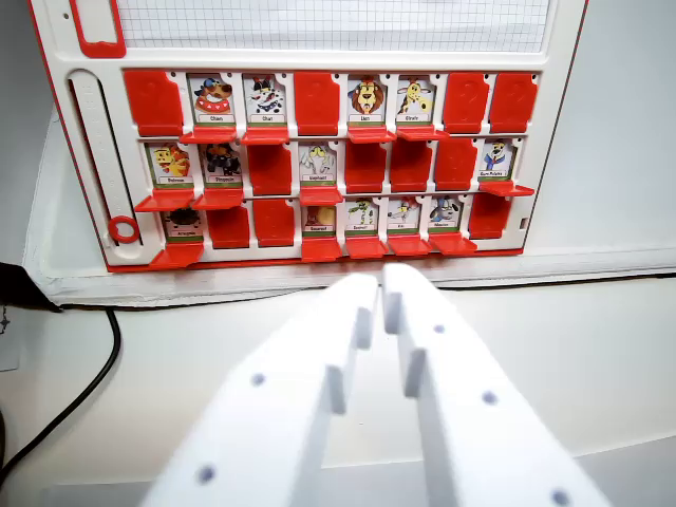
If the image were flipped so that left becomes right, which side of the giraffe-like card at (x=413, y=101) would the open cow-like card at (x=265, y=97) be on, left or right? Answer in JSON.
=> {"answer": "right"}
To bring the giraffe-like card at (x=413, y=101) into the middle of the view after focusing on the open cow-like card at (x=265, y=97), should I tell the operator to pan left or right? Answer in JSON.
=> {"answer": "right"}
